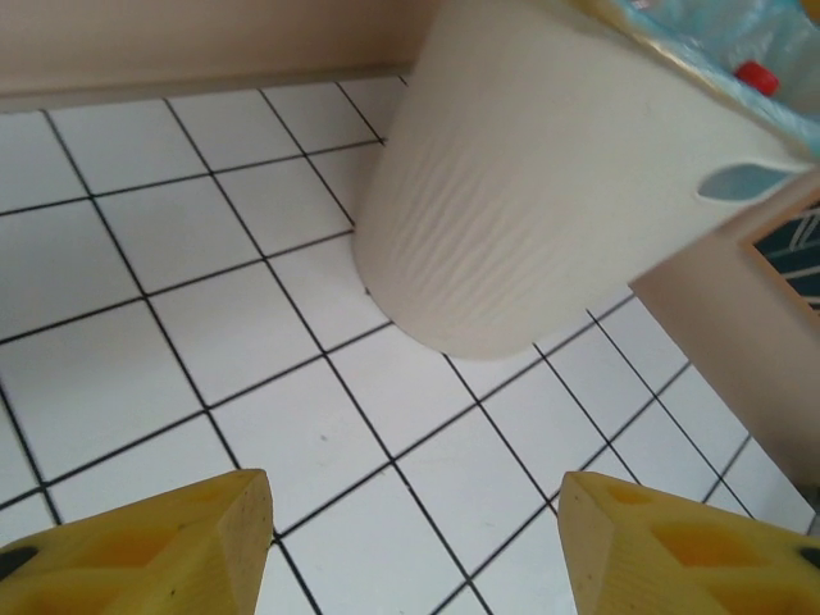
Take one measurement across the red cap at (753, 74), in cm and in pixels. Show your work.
Actual size ≈ 2.5 cm
Edge pixels: (741, 67), (775, 87)
Size in pixels = √((775 − 741)² + (87 − 67)²) = 39 px
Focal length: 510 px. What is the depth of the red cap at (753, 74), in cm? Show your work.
Depth = focal length × actual size / size in pixels = 510 × 2.5 / 39 = 32.7 cm
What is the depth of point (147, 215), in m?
0.411
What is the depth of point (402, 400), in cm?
41.7
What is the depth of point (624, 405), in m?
0.513
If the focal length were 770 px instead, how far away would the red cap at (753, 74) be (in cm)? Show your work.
Depth = focal length × actual size / size in pixels = 770 × 2.5 / 39 = 49.4 cm
